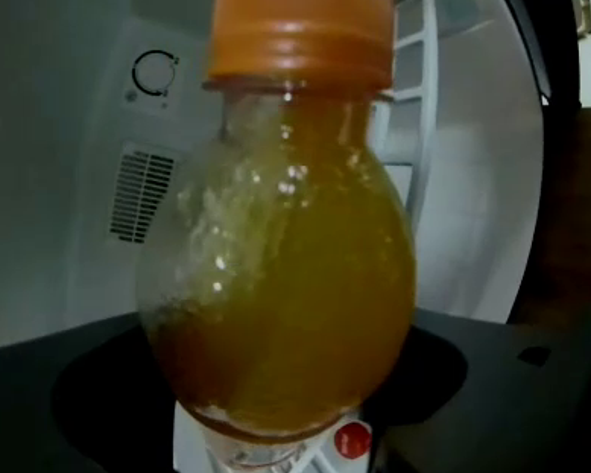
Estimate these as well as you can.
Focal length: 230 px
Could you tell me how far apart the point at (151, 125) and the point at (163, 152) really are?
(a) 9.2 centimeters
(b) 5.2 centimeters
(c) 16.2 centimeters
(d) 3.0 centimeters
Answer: (d)
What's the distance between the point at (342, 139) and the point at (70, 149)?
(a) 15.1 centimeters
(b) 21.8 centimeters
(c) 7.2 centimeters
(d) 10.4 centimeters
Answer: (b)
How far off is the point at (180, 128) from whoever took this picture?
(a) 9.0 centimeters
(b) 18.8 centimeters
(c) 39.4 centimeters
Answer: (b)
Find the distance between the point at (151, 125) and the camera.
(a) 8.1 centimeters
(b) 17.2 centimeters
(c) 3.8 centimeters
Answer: (b)
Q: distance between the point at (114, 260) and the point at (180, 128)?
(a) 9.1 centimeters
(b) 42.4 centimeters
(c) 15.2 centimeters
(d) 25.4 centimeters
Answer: (c)
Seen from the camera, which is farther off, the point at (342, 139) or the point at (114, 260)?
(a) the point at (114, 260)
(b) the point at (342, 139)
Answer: (a)
